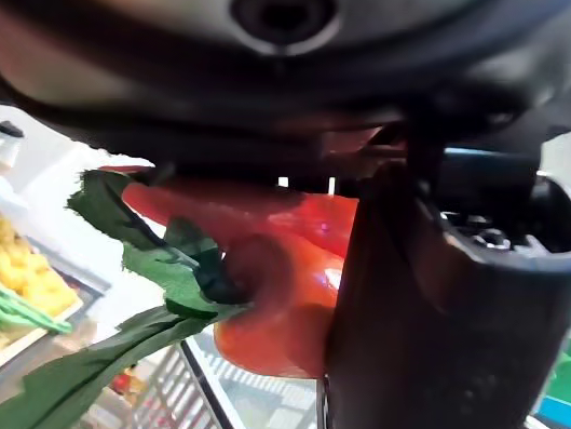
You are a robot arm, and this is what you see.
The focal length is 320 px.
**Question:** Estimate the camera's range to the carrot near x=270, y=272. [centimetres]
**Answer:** That's 8.3 centimetres.

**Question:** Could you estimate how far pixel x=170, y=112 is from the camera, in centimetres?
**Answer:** I'd say 5.2 centimetres.

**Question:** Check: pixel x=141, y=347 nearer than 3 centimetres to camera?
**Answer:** nope

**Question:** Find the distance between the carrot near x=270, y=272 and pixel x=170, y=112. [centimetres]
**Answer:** About 4.7 centimetres, straight-line.

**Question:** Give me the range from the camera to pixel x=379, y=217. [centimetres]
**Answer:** I'd say 6.0 centimetres.

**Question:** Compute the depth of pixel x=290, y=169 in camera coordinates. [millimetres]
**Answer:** Its depth is about 69 millimetres.

